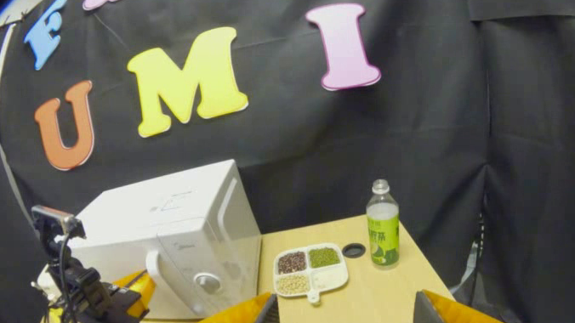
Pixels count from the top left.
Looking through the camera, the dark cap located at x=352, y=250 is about 59 centimetres away.
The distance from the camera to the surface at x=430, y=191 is 81 centimetres.
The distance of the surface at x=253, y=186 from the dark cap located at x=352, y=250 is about 38 centimetres.
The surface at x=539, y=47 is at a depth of 40 centimetres.
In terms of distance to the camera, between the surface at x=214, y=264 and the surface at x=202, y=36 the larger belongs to the surface at x=202, y=36.
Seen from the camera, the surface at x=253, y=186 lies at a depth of 83 centimetres.
